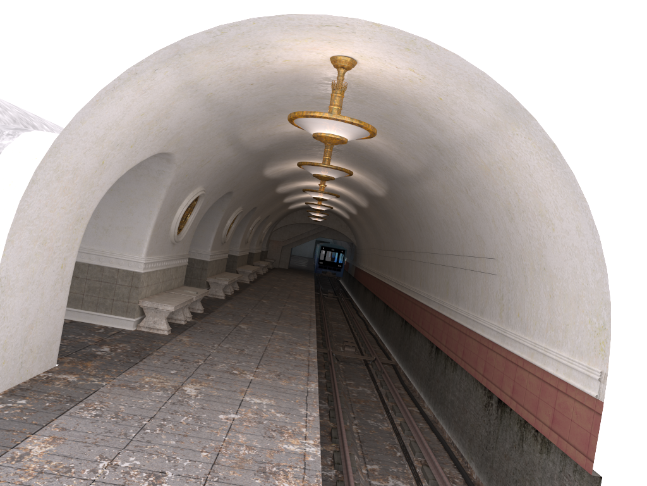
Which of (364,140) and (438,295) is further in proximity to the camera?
(438,295)

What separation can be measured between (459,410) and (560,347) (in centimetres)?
391

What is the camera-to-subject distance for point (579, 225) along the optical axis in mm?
5425

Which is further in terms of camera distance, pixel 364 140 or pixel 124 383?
pixel 364 140

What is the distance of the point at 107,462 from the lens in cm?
435

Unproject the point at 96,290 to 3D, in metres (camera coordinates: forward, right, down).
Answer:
(9.33, -3.78, 0.79)

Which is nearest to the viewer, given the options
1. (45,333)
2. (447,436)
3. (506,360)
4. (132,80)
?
(132,80)

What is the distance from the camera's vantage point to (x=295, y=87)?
742cm

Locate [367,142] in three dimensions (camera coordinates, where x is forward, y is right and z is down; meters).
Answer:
(10.37, 0.81, -1.85)

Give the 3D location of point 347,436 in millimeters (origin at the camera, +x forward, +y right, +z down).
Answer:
(8783, 381, 3026)

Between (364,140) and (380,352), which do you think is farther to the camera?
(380,352)

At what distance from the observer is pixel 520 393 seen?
6.96 m

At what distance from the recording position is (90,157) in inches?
231

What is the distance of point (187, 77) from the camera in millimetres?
5960

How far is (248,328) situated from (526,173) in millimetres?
7052

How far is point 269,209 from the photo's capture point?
23.7 meters

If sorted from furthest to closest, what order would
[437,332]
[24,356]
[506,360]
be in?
[437,332] → [506,360] → [24,356]

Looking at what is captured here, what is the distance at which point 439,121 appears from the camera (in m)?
7.04

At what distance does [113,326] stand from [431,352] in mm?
6639

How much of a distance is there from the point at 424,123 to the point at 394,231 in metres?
9.88

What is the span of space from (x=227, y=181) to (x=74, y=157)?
22.9 feet

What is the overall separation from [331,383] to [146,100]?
25.5ft

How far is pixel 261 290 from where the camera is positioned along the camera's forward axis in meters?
19.7
